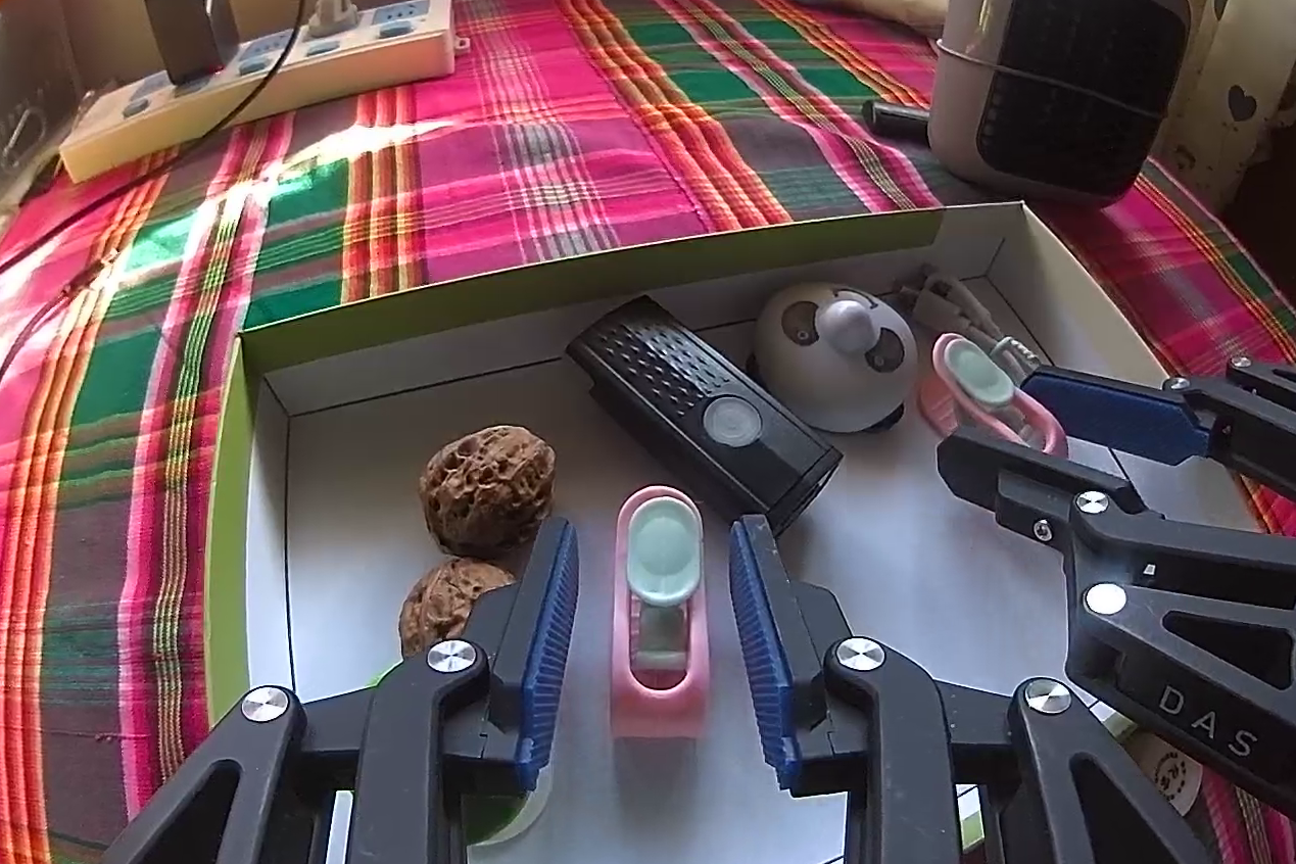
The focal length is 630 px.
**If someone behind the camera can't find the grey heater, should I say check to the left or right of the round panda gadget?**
Right.

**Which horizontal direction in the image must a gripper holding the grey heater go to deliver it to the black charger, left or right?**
Left.

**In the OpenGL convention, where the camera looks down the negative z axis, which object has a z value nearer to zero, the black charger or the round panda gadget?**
The round panda gadget.

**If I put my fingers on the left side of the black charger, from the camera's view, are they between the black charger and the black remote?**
No.

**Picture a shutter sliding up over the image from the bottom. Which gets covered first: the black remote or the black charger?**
The black remote.

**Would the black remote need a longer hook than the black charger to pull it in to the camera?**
No.

